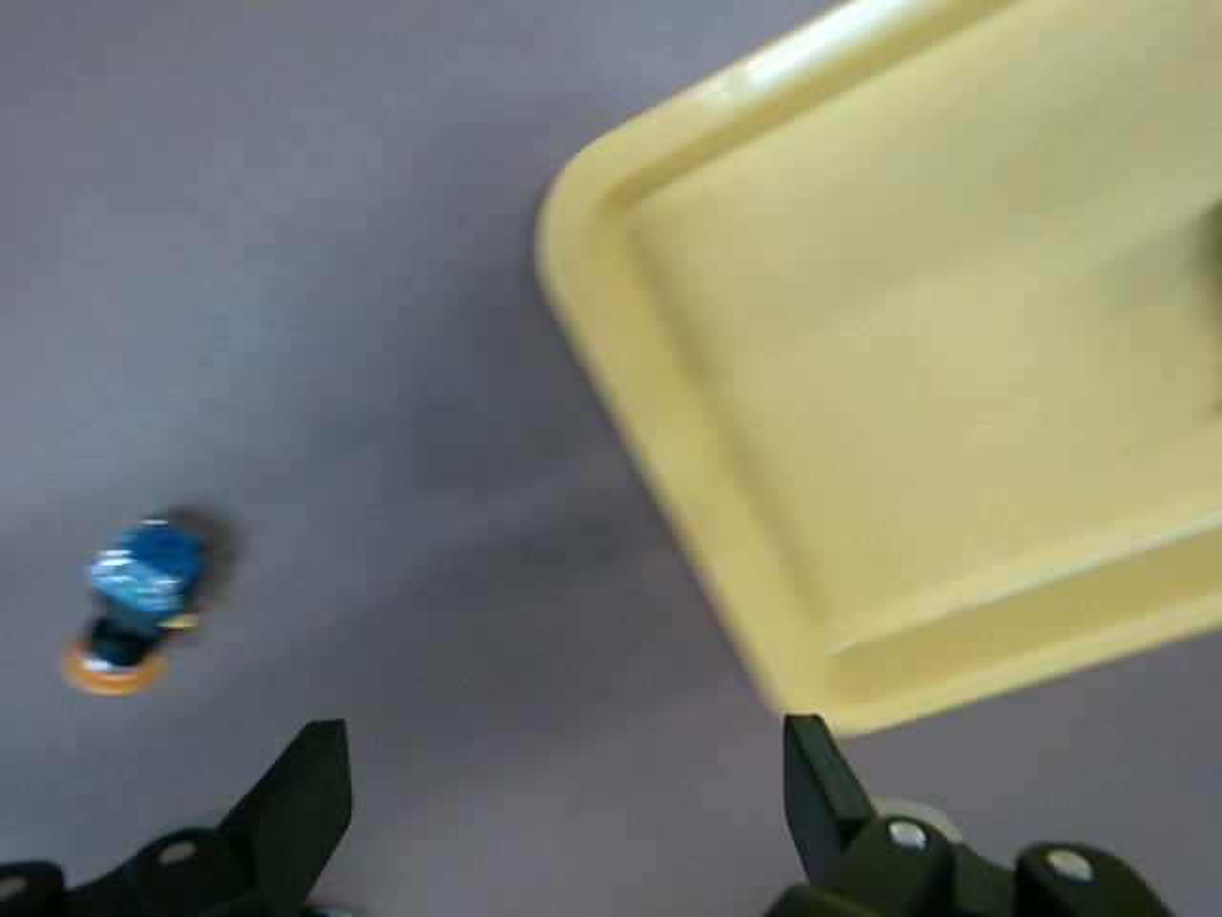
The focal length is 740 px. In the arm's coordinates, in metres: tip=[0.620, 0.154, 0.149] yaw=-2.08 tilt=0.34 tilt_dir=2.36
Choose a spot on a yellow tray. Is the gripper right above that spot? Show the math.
Yellow tray: at (884, 291)
Where the gripper would land: (618, 448)
Error right in the image ~ 0.098 m
Error up in the image ~ 0.064 m
Image right, in the arm's axes = (cos(yaw), sin(yaw)) = (cos(-2.08), sin(-2.08)) = (-0.487, -0.873)
Image up, in the arm's axes = (-sin(yaw), cos(yaw)) = (0.873, -0.487)
Move = error right * image right + error up * image up = 0.098 * (-0.487, -0.873) + 0.064 * (0.873, -0.487) = (0.008, -0.117) m
Target = tip + move = (0.620, 0.154) + (0.008, -0.117) = (0.628, 0.037) m
Length of the move = sqrt(0.008**2 + (-0.117)**2) = 0.117 m
Lined up (within 0.02 m)? 0.117 >= 0.02, so no
